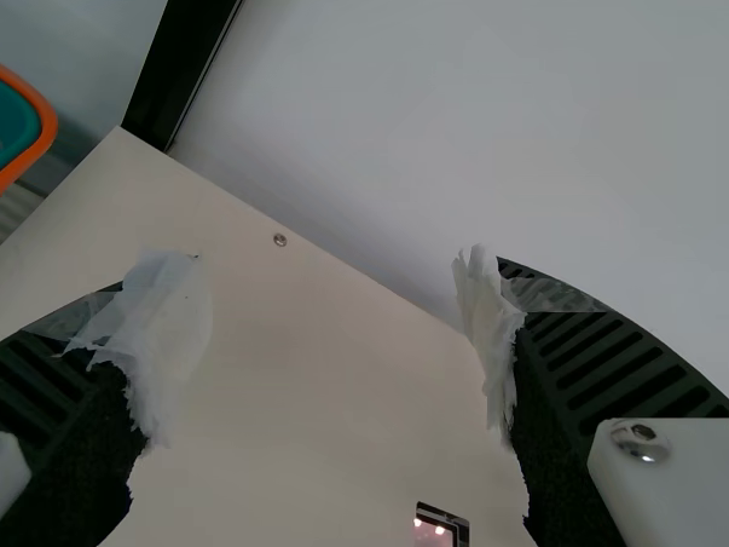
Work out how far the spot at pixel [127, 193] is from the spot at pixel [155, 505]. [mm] 239
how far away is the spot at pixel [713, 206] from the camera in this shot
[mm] 457
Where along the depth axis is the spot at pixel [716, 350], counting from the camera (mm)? 622
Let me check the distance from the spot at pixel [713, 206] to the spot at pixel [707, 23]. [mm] 184
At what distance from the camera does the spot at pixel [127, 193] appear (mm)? 386
